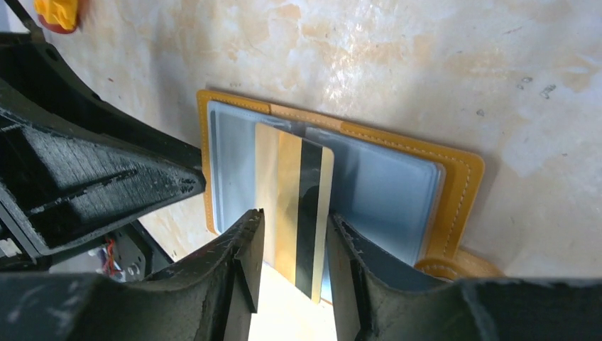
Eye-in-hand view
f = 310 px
Input: depth of pixel (86, 35)
Say it as you would aloud.
Output: Twenty-seven centimetres
Input: what depth is pixel (515, 85) at
Say it as you would aloud.
Output: Ten centimetres
Input: How much distance separates the camera from pixel (106, 132)? Say it as you would aloud.
Output: Nineteen centimetres
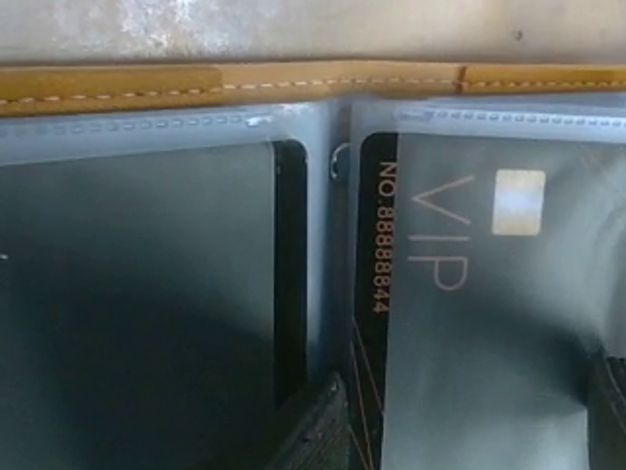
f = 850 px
Input: depth of pixel (495, 83)
Say it as you would aloud.
Output: Fifteen centimetres
Input: what depth is pixel (184, 4) at
Say it as you would aloud.
Output: Twelve centimetres
Input: How much distance separates the camera from pixel (253, 153)? Say it as you would aloud.
Output: Thirteen centimetres
